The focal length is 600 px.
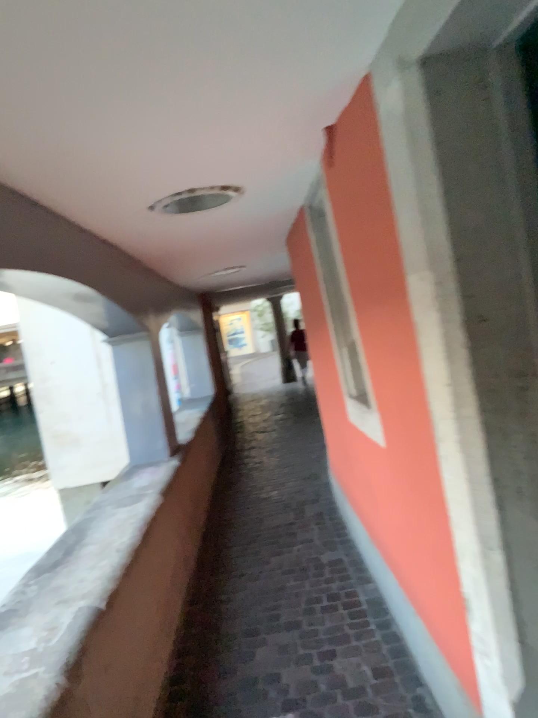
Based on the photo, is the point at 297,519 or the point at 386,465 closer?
the point at 386,465

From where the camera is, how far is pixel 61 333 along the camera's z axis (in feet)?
11.6

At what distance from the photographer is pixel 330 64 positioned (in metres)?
1.43

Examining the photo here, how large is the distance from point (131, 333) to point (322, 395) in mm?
1370

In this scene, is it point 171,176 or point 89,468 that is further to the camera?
point 89,468

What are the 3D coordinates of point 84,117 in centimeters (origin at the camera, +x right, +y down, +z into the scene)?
(-44, -56, 145)

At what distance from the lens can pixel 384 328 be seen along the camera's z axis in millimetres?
1966

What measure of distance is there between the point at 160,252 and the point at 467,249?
2832 mm

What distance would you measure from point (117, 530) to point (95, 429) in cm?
143

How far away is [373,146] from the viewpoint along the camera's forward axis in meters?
1.55

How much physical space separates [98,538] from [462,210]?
2.01 metres

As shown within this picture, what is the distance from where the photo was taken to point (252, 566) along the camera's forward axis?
11.4ft

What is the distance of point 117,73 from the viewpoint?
124cm

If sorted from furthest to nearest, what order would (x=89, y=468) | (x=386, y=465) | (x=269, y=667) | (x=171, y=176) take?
(x=89, y=468), (x=269, y=667), (x=386, y=465), (x=171, y=176)

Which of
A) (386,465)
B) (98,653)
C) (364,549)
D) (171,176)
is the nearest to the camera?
(98,653)

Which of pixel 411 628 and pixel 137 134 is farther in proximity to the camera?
pixel 411 628

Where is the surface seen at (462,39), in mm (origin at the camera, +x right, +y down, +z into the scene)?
(395, -632, 1226)

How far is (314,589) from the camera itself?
3051 mm

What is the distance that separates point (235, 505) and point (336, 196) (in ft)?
10.4

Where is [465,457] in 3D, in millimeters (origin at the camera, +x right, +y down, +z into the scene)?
(460, 247, 1408)

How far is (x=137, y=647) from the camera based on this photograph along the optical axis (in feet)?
7.36

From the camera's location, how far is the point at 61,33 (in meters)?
1.05

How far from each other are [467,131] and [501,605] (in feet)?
3.53
